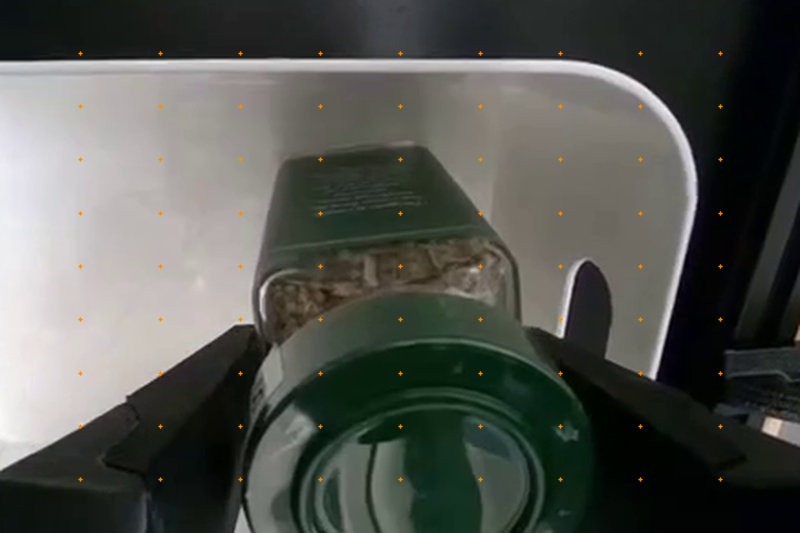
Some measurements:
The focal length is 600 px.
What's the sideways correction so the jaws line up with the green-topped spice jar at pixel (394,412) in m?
left 0.004 m
